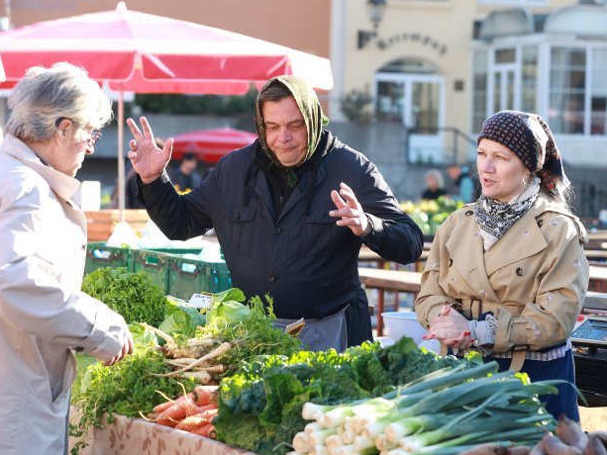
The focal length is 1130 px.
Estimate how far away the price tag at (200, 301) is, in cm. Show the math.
Edges: (188, 301), (212, 301)
Real size ≈ 10.8 cm
Apparent size = 212 - 188 = 24 px
Depth = focal length · real size / apparent size = 1130 · 10.8 / 24 = 508.5 cm
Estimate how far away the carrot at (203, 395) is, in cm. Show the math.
Edges: (192, 393), (217, 393)
Real size ≈ 9.0 cm
Apparent size = 217 - 192 = 25 px
Depth = focal length · real size / apparent size = 1130 · 9.0 / 25 = 406.8 cm
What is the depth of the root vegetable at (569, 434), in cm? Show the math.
Edges: (557, 426), (588, 441)
Real size ≈ 9.0 cm
Apparent size = √((588 - 557)² + (441 - 426)²) = 34 px
Depth = focal length · real size / apparent size = 1130 · 9.0 / 34 = 299.1 cm
